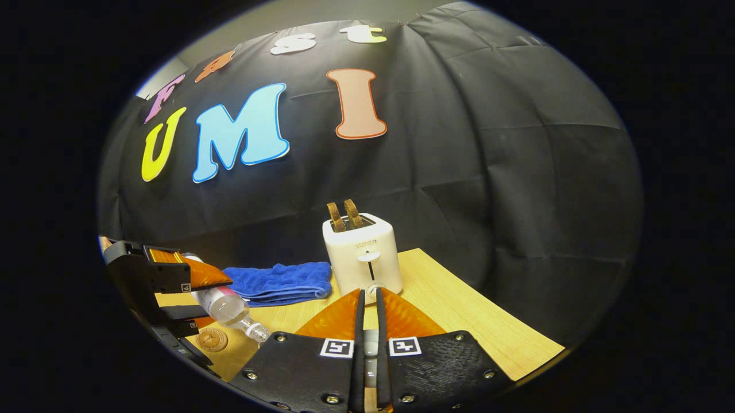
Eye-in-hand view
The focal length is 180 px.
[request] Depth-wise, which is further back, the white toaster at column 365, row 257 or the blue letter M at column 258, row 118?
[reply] blue letter M
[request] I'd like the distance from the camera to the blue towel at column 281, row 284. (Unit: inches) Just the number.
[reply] 14.9
